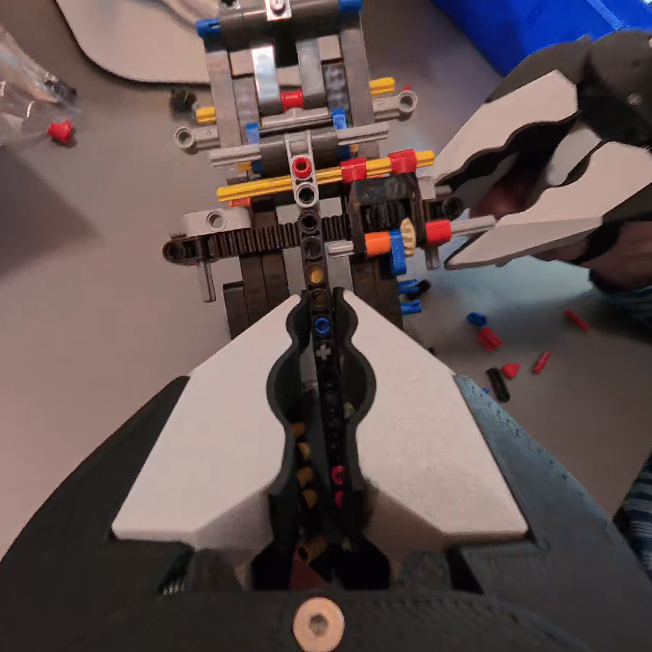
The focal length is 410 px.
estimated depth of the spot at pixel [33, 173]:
20.9cm.
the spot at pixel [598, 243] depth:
19.9cm.
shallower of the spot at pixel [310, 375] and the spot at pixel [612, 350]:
The spot at pixel [310, 375].
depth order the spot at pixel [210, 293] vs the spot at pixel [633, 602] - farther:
The spot at pixel [210, 293].
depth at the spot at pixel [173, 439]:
7.8cm.
